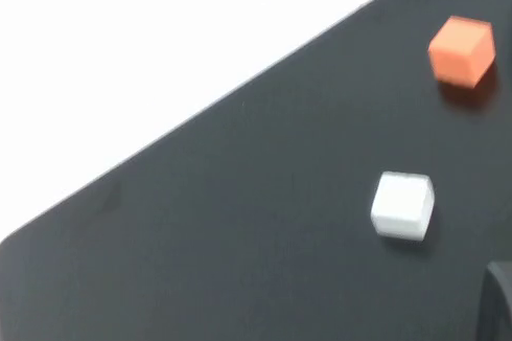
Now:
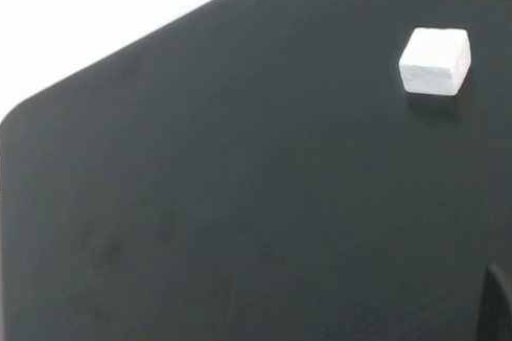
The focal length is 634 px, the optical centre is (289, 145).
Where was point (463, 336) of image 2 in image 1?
out of view
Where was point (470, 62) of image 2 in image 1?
[434, 202]
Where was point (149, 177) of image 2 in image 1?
[147, 324]
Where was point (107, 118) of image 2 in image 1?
[97, 256]
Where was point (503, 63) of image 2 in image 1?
[461, 205]
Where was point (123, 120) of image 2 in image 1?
[114, 259]
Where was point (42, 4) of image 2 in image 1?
[26, 148]
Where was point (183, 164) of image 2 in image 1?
[178, 310]
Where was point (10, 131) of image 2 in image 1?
[2, 269]
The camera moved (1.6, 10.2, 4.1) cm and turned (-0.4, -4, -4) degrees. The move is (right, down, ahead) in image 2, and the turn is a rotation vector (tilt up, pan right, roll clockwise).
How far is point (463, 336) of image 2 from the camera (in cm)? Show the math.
In image 1: out of view, so can't triangulate
Depth by eye ≈ 29.4 cm
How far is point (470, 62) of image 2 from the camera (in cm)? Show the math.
In image 1: (434, 202)
Lens distortion: small
Without the rotation = (434, 202) rotated by (0.4, 4, 4) degrees = (477, 210)
Parallax in y = 210 − 62 = 148 px
Pixels from centre = 210 − 145 = 65 px
Depth = (focal length × move down − pixels from centre × move ahead) / parallax = (634 × 10.2 − 65 × 4.1) / 148 = (6466.8 − 266.5) / 148 = 6200.3 / 148 = 41.9 cm
